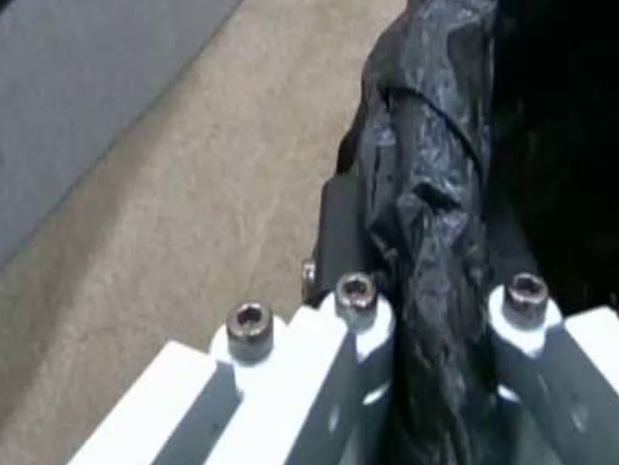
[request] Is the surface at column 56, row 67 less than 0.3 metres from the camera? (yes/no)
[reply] no
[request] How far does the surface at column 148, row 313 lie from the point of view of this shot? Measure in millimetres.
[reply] 514 millimetres
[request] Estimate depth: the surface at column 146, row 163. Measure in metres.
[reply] 0.597 metres
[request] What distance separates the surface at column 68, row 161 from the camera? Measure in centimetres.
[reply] 53.8 centimetres
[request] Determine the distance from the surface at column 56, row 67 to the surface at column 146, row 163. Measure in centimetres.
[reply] 13.6 centimetres
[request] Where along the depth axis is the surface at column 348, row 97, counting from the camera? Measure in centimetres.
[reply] 66.4 centimetres
